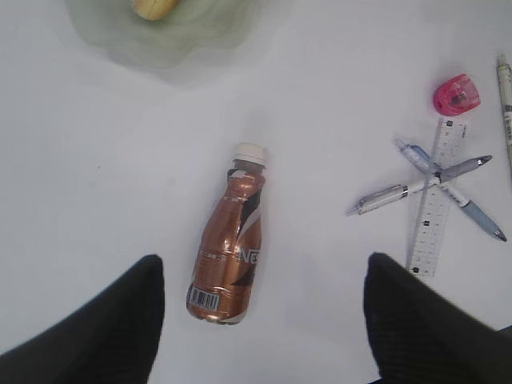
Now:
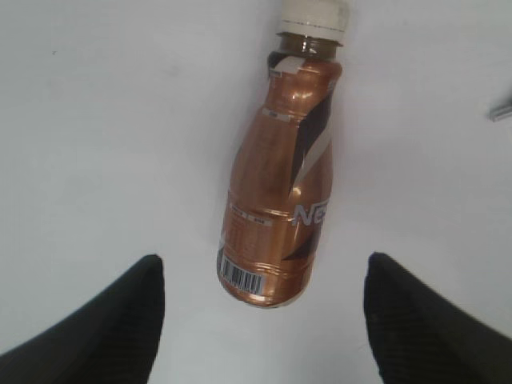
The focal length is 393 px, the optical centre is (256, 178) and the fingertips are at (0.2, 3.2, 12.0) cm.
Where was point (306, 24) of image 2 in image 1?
[247, 155]
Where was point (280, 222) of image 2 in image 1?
[230, 258]
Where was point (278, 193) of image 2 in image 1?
[230, 239]
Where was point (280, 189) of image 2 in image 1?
[231, 237]
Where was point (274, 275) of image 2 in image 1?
[224, 296]
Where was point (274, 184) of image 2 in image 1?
[228, 235]
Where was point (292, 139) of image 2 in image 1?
[239, 210]
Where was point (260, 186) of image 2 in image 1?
[220, 236]
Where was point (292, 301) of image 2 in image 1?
[236, 322]
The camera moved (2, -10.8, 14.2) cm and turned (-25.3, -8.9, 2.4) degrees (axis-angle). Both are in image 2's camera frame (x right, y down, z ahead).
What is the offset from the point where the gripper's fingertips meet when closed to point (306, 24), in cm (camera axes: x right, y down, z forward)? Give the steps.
In image 1: (247, 155)
Lens distortion: small
Without the rotation = (247, 155) rotated by (25.3, 8.9, -2.4) degrees = (307, -39)
Shift in y = -39 − 24 = -63 px
Pixels from centre = -39 − 178 = -217 px
Depth = (focal length × move down − pixels from centre × move ahead) ÷ shift = (393 × (-10.8) − (-217) × 14.2) ÷ (-63) = (-4244.4 − (-3081.4)) ÷ (-63) = -1163 ÷ (-63) = 18.5 cm
Right of the camera = (x − centre x) × depth ÷ focal length = (306 − 256) × 18.5 ÷ 393 = 2.4 cm
Down from the camera = (y − centre y) × depth ÷ focal length = (24 − 178) × 18.5 ÷ 393 = -7.2 cm
From the fingertips = (right, down, depth) − fingertips = (2.4, -7.2, 18.5) − (0.2, 3.2, 12.0) = (2.2, -10.4, 6.5) cm
Between the fingers? no
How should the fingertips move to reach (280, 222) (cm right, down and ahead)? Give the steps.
In image 1: (230, 258)
Lens distortion: small
Without the rotation = (230, 258) rotated by (25.3, 8.9, -2.4) degrees = (292, 81)
Shift in y = 81 − 222 = -141 px
Pixels from centre = 81 − 178 = -97 px
Depth = (focal length × move down − pixels from centre × move ahead) ÷ shift = (393 × (-10.8) − (-97) × 14.2) ÷ (-141) = (-4244.4 − (-1377.4)) ÷ (-141) = -2867 ÷ (-141) = 20.3 cm
Right of the camera = (x − centre x) × depth ÷ focal length = (280 − 256) × 20.3 ÷ 393 = 1.2 cm
Down from the camera = (y − centre y) × depth ÷ focal length = (222 − 178) × 20.3 ÷ 393 = 2.3 cm
From the fingertips = (right, down, depth) − fingertips = (1.2, 2.3, 20.3) − (0.2, 3.2, 12.0) = (1.0, -0.9, 8.3) cm
Between the fingers? no
